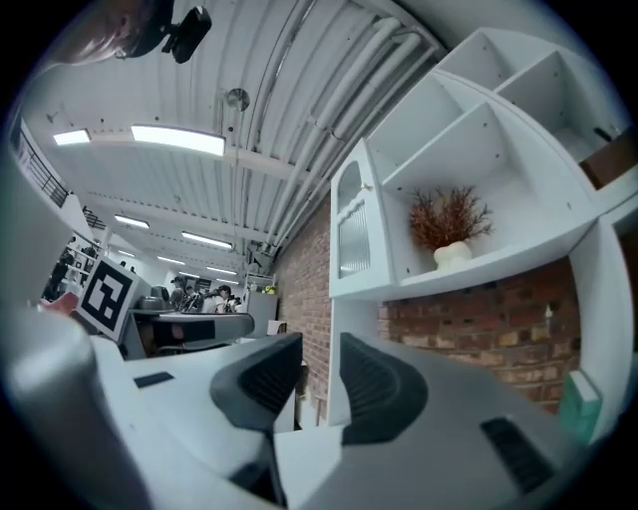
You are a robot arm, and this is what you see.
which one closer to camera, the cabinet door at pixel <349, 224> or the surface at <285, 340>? The surface at <285, 340>
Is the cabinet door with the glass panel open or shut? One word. Open
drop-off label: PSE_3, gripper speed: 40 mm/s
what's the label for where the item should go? PSE_3
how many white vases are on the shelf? There is one white vase on the shelf.
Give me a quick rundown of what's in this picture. A fisheye view past dark gripper fingers shows a white shelving unit on a brick wall with a reddish dried plant in a white vase, with an open workspace and long ceiling lights behind.
